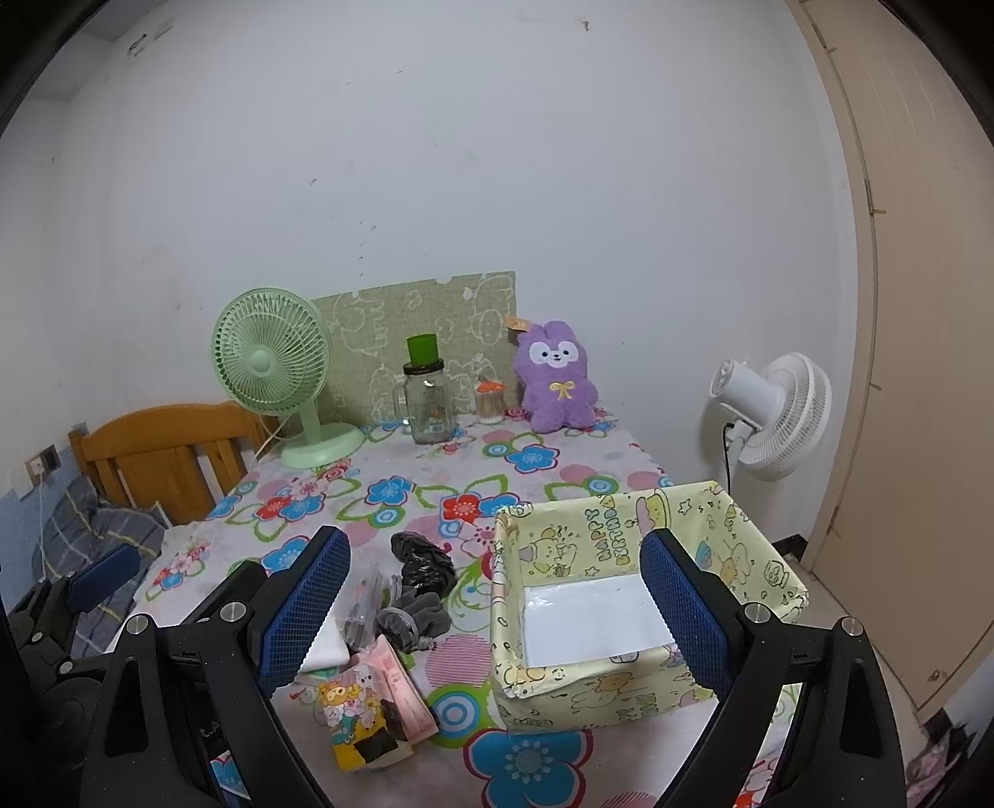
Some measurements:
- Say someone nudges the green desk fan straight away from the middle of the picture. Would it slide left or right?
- Left
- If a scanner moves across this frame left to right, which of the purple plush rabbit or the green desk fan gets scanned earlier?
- The green desk fan
